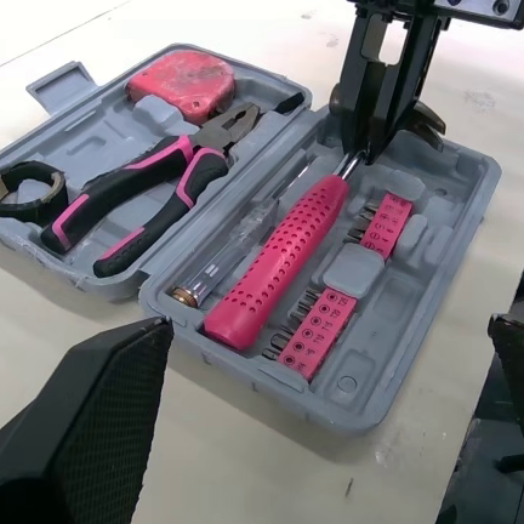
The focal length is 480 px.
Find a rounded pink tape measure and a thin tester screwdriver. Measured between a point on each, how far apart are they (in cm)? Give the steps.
Rounded pink tape measure: at (182, 83), depth ≈ 31.3 cm
Thin tester screwdriver: at (251, 226), depth ≈ 24.6 cm
Gap across the image ≈ 11.7 cm
Depth gap = 31.3 - 24.6 = 6.7 cm
Straight-line distance = √(gap across the image² + depth gap²) = √(11.7² + 6.7²) = 13.5 cm
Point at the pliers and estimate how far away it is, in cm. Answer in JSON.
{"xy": [153, 182], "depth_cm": 26.7}
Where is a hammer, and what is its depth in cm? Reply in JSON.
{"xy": [428, 123], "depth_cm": 27.2}
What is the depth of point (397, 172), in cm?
27.5
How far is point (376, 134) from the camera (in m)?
0.249
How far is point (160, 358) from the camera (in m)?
0.095
